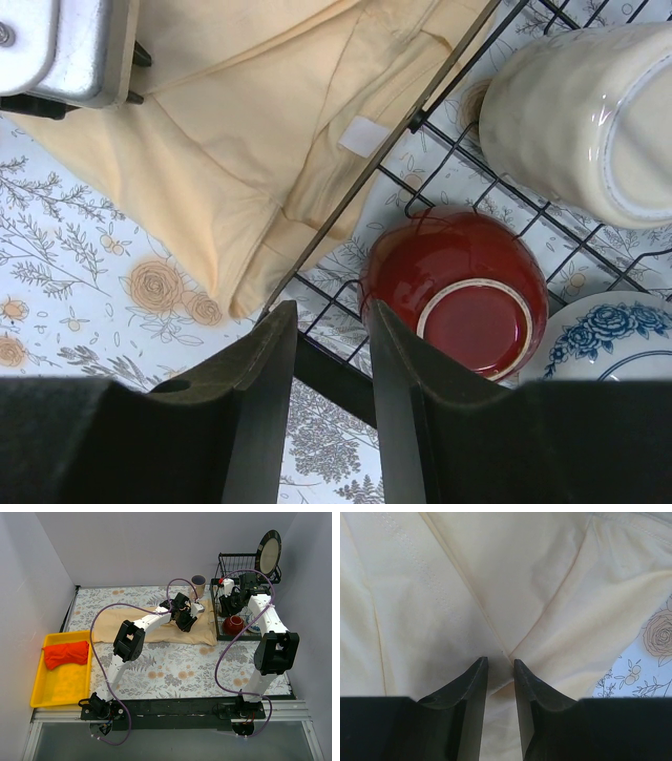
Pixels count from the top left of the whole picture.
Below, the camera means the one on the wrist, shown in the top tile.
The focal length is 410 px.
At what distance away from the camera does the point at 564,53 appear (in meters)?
0.185

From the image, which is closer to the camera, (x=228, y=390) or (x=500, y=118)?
(x=228, y=390)

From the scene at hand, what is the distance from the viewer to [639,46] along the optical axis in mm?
153

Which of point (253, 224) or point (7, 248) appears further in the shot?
point (7, 248)

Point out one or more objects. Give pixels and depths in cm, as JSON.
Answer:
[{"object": "upturned red bowl", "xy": [456, 289], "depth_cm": 20.9}, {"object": "white label", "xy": [365, 137], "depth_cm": 26.1}, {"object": "t-shirt", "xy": [231, 137], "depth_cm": 26.6}, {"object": "blue-flowered plate", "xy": [619, 347], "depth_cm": 23.8}, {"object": "rack", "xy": [420, 105], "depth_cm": 20.3}, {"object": "cream cup", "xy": [573, 105], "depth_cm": 16.8}]

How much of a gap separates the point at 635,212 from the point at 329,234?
167 mm

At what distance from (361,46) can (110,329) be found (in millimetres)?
276

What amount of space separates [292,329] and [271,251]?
15.1 cm

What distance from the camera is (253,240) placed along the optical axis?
26.1 cm

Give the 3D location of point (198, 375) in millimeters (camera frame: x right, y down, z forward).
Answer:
(-27, 23, 80)

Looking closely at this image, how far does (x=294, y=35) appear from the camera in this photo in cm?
24.5

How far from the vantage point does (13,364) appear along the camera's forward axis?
332 millimetres

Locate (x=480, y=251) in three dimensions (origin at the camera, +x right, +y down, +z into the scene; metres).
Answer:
(0.078, -0.003, 0.224)

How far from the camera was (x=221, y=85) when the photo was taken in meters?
0.262

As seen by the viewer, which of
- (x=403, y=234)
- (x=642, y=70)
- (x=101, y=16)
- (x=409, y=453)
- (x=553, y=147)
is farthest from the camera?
(x=403, y=234)

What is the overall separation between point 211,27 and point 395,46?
11.5 cm

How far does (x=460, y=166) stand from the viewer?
0.893 feet

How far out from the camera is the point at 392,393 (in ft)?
0.287
